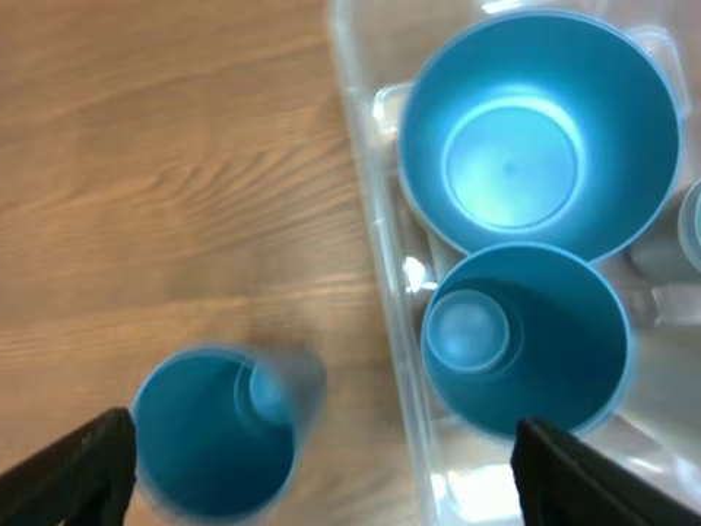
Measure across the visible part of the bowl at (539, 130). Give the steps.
True span ≈ 16.6 cm
Edges: (401, 124), (681, 143)
Span in pixels = sqrt((681 - 401)^2 + (143 - 124)^2) = 281 px
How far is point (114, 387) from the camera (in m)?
0.424
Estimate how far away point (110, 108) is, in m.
0.453
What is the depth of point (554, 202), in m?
0.352
